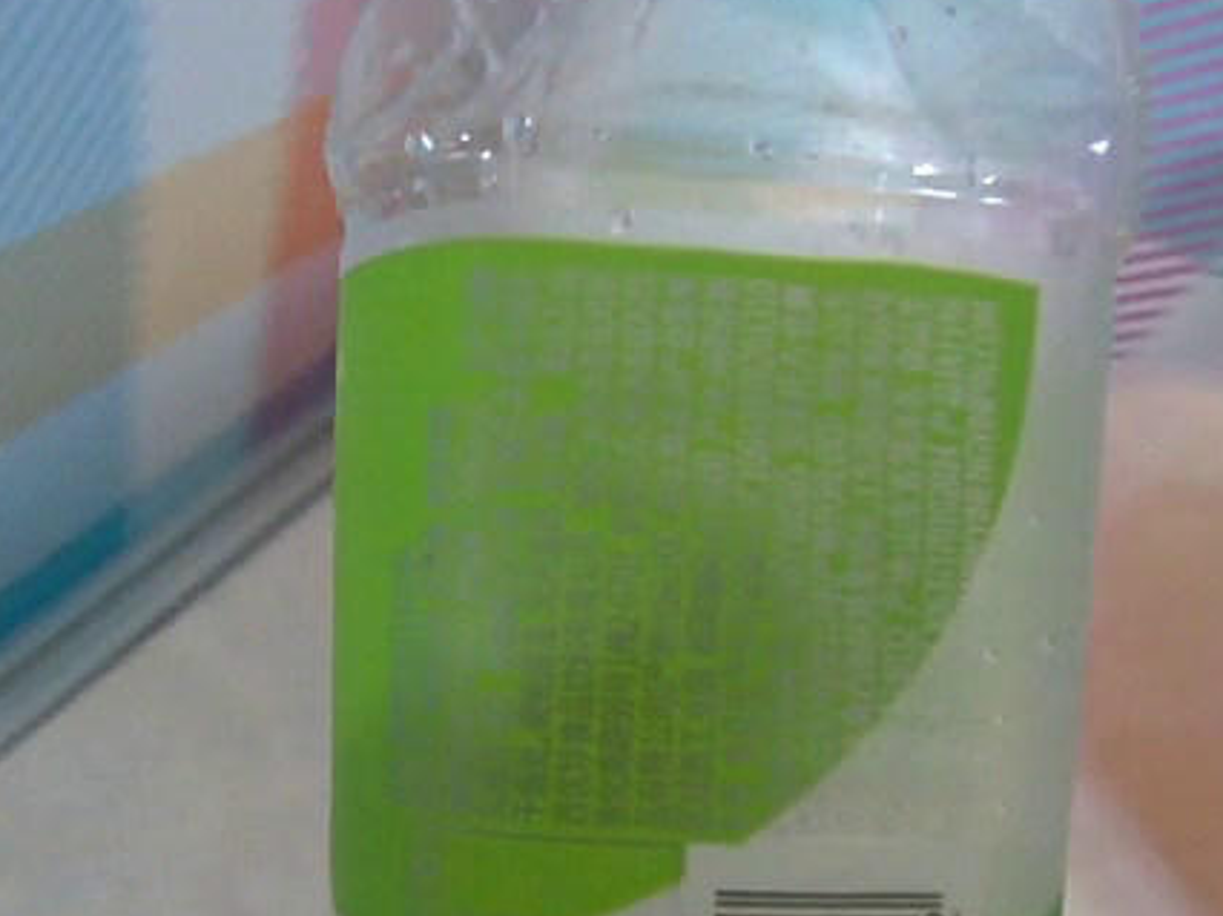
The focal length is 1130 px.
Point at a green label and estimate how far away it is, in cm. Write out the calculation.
Location: (670, 498)
Edge pixels: (663, 888), (691, 251)
Size in pixels = √((691 − 663)² + (888 − 251)²) = 638 px
True size ≈ 3.6 cm
Depth = focal length × true size ÷ size in pixels = 1130 × 3.6 ÷ 638 = 6.4 cm
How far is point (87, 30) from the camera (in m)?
0.343
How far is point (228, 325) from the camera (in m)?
0.518
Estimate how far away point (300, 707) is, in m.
0.486
